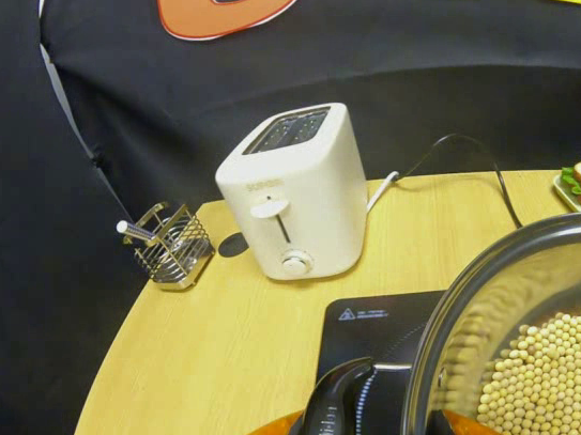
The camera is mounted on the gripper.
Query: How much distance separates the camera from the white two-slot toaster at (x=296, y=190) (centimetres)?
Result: Roughly 31.6 centimetres.
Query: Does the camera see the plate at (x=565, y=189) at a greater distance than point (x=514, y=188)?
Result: no
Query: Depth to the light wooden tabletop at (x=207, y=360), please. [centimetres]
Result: Roughly 32.9 centimetres.
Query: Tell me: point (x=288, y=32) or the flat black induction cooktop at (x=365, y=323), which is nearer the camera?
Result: The flat black induction cooktop at (x=365, y=323) is the nearer one.
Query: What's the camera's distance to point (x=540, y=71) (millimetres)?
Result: The camera is 424 millimetres from point (x=540, y=71).
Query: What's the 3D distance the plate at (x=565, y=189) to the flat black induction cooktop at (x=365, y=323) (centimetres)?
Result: The distance is about 37.4 centimetres.
